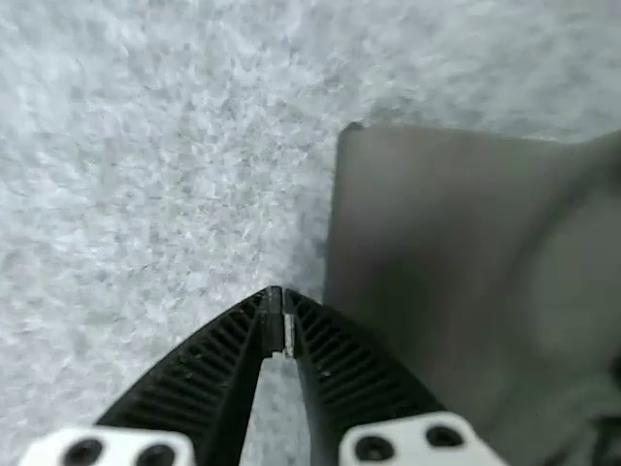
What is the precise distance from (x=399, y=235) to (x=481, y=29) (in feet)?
0.19

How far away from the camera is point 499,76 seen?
0.367 feet

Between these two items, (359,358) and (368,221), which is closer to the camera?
(359,358)

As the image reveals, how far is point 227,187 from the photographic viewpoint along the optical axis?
12.1 centimetres

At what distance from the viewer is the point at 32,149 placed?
0.378 feet

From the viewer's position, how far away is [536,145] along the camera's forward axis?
0.12 m

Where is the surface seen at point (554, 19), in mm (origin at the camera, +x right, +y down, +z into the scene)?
(62, -51, 107)

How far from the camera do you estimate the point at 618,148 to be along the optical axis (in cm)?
11.9

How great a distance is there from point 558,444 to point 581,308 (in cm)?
4.4

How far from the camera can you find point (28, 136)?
0.375 ft

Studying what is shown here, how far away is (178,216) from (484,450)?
91 mm

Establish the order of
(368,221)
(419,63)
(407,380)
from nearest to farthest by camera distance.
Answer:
(407,380) < (419,63) < (368,221)

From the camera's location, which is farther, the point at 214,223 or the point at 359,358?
the point at 214,223

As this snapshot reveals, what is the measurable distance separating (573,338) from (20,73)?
0.17 metres

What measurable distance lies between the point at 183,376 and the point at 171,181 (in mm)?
53

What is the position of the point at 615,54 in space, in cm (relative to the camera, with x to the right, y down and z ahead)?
(7.9, -4.3, 11.0)

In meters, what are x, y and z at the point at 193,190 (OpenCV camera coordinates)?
(-0.029, -0.010, 0.121)

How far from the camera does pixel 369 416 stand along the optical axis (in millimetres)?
81

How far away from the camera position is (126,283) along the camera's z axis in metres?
0.13

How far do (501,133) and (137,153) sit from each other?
0.10 metres

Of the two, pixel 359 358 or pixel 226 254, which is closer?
pixel 359 358

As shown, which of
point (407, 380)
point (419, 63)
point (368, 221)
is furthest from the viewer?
point (368, 221)

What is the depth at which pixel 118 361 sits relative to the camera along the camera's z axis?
138mm
